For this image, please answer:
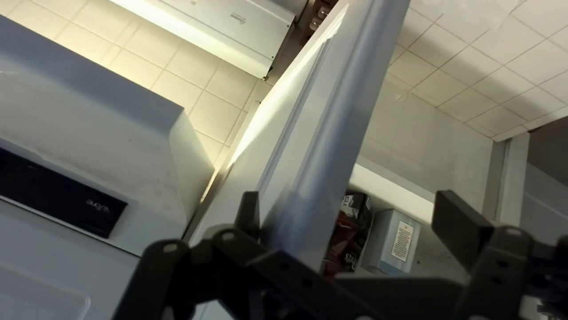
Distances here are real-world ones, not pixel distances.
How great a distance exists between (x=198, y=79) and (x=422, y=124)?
70.2cm

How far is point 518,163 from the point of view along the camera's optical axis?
108.5cm

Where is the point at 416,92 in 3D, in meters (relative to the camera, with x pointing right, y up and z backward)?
(0.420, 0.225, -1.056)

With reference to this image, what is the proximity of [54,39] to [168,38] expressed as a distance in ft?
0.83

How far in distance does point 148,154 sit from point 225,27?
546 mm

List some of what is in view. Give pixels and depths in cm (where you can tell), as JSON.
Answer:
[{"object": "dark red coffee bag", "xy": [351, 231], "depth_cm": 75.1}, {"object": "door", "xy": [328, 129]}, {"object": "range hood", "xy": [132, 129], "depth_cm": 31.6}, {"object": "grey-blue box", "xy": [392, 239], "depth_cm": 68.9}]

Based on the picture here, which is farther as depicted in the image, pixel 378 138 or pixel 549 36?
pixel 378 138

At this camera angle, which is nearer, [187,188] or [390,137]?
[187,188]

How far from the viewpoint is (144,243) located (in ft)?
1.39

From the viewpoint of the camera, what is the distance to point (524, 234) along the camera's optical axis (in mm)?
115

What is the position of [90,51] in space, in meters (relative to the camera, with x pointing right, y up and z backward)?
(-0.467, 0.263, -0.775)

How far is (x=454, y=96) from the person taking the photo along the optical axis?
1010 millimetres

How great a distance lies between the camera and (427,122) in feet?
3.46

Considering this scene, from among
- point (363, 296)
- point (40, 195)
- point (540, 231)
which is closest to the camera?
point (363, 296)

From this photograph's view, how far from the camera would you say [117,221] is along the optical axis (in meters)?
0.42

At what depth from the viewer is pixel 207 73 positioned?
856 mm

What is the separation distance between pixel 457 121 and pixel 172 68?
912mm

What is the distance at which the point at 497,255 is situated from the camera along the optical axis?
0.10 m
